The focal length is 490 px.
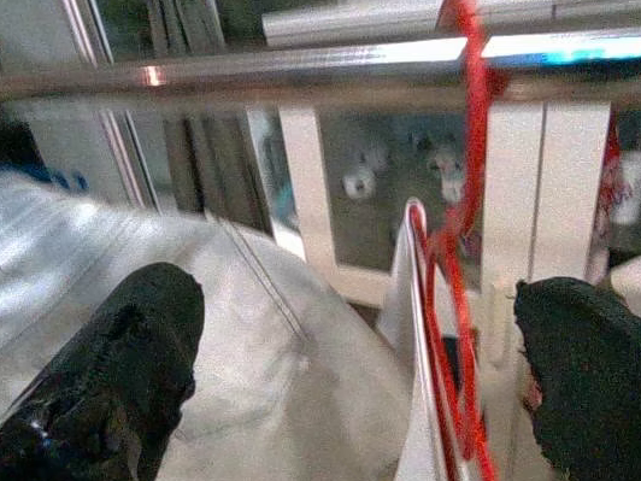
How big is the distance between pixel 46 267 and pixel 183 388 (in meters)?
0.249

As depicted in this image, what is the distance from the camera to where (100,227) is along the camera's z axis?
299 mm

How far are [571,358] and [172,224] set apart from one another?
27.8 cm

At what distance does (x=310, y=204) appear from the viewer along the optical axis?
2.811ft

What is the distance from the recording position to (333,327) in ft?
1.307

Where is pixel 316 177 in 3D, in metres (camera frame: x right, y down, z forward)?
(-0.008, -0.105, 0.824)

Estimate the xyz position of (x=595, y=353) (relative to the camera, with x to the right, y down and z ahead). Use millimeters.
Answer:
(44, 18, 79)

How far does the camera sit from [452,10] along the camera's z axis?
0.130 meters

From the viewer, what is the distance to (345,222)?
875 mm

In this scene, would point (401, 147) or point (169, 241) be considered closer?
point (169, 241)

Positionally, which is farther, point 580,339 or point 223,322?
point 223,322

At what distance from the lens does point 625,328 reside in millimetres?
74

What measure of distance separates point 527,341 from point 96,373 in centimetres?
8.2

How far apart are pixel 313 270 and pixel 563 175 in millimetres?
393

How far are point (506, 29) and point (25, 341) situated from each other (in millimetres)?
313

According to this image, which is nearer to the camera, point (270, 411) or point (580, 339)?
point (580, 339)

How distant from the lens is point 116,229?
30.4cm

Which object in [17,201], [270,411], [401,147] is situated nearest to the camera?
[17,201]

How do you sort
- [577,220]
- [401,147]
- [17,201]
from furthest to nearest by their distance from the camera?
1. [401,147]
2. [577,220]
3. [17,201]

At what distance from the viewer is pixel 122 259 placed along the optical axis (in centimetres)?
30.9

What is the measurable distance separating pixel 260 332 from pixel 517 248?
45.3cm

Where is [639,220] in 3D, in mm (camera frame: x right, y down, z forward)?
(446, -29, 686)

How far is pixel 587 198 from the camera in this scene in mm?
607
